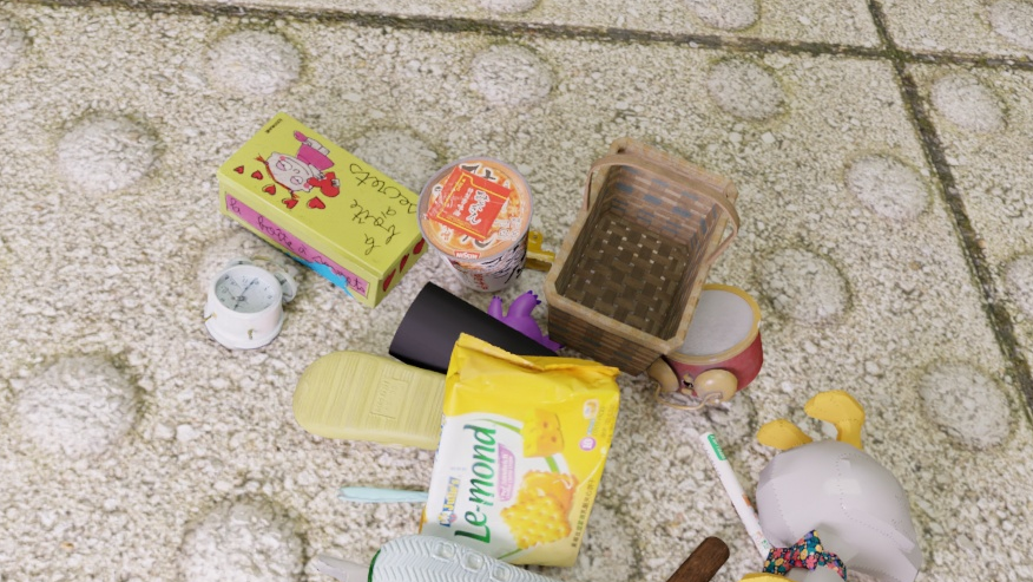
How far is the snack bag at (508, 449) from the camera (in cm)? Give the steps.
Opposite edges: (554, 356), (510, 563)
Real size across the view ≈ 19.8 cm
Size in the image = √((554 − 510)² + (563 − 356)²) = 212 px
Focal length ≈ 1080 px
Distance = focal length × real size ÷ size in the image = 1080 × 19.8 ÷ 212 = 100.9 cm
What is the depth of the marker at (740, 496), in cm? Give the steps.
Opposite edges: (704, 432), (767, 556)
Real size across the view ≈ 14.8 cm
Size in the image = √((767 − 704)² + (556 − 432)²) = 139 px
Distance = focal length × real size ÷ size in the image = 1080 × 14.8 ÷ 139 = 115.0 cm
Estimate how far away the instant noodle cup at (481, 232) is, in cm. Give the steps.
Opposite edges: (475, 156), (475, 290)
Real size across the view ≈ 14.7 cm
Size in the image = 290 − 156 = 134 px
Distance = focal length × real size ÷ size in the image = 1080 × 14.7 ÷ 134 = 118.5 cm
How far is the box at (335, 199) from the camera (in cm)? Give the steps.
Opposite edges: (236, 150), (413, 265)
Real size across the view ≈ 23.5 cm
Size in the image = √((413 − 236)² + (265 − 150)²) = 211 px
Distance = focal length × real size ÷ size in the image = 1080 × 23.5 ÷ 211 = 120.3 cm
